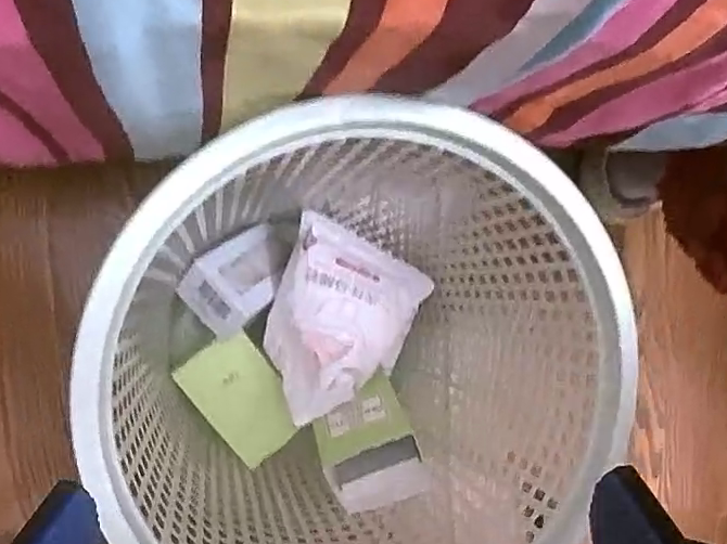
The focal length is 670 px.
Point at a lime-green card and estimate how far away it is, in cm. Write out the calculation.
Location: (236, 414)
Edge pixels: (203, 347), (279, 449)
Span in pixels = sqrt((279 - 203)^2 + (449 - 347)^2) = 127 px
Physical span ≈ 8.0 cm
Distance = focal length * physical span / span in pixels = 670 * 8.0 / 127 = 42.2 cm
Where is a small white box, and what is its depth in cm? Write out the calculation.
Location: (225, 287)
Edge pixels: (194, 313), (281, 242)
Span in pixels = sqrt((281 - 194)^2 + (313 - 242)^2) = 112 px
Physical span ≈ 6.8 cm
Distance = focal length * physical span / span in pixels = 670 * 6.8 / 112 = 40.7 cm
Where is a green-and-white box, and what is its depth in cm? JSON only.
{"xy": [371, 455], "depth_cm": 37.6}
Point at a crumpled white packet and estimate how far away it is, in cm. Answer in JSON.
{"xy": [344, 320], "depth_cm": 37.3}
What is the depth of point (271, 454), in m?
0.441
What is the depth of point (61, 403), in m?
0.433
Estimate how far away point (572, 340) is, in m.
0.318
